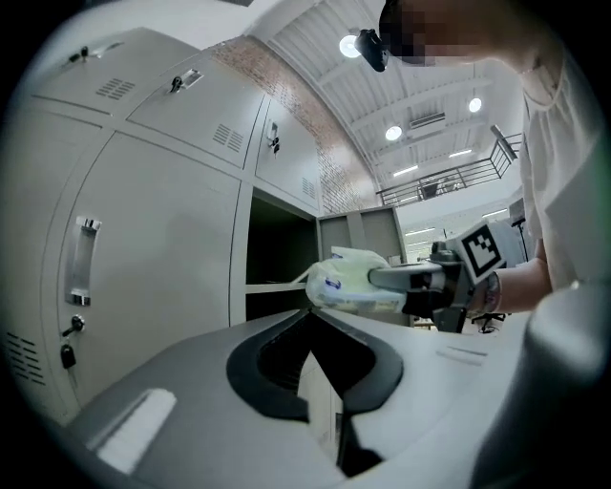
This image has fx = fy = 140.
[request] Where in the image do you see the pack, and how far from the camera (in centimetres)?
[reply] [350, 283], 20.7 centimeters
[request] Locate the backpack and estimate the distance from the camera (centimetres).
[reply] not in the image
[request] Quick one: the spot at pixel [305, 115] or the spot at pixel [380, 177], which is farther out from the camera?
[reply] the spot at pixel [380, 177]
